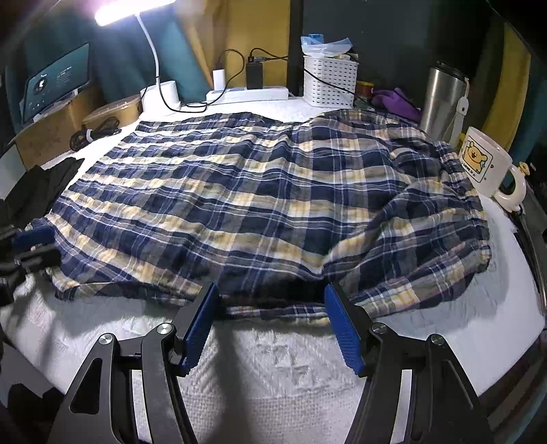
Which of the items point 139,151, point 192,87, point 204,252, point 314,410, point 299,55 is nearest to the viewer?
point 314,410

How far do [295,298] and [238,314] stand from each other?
35mm

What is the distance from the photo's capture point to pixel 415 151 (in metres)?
0.169

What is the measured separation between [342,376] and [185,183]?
190 mm

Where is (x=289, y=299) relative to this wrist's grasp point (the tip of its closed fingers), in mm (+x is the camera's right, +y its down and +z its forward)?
(10, 2, -8)

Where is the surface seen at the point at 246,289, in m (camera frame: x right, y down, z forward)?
(-0.015, 0.032, 0.120)

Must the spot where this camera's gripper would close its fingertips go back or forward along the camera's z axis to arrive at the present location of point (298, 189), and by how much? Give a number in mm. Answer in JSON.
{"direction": "forward", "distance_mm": 41}

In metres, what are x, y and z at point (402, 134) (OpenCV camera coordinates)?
(0.145, -0.110, 0.181)

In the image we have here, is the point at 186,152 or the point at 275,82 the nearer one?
the point at 186,152

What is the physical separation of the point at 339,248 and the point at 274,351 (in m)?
0.075

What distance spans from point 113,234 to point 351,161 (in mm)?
222

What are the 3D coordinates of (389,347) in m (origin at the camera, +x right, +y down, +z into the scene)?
(0.045, 0.043, 0.063)

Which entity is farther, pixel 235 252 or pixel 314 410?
pixel 235 252

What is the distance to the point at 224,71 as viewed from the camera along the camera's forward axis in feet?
1.256

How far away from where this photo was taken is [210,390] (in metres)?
0.087

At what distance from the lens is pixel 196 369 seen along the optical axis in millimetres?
94

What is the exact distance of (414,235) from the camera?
12.1 centimetres

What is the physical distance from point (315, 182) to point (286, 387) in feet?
0.502

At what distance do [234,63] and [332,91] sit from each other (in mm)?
245

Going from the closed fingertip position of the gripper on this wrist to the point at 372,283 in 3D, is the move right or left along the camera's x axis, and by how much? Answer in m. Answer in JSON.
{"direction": "right", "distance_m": 0.061}

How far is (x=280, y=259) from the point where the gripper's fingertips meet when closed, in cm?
2.1

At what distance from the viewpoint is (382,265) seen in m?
0.116

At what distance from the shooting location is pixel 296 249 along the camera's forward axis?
13.8 cm

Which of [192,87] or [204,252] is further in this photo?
[192,87]

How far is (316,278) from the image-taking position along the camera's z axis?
12.2cm

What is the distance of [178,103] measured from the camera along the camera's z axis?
1.326ft

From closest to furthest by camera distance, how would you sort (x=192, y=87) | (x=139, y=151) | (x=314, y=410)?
(x=314, y=410), (x=139, y=151), (x=192, y=87)
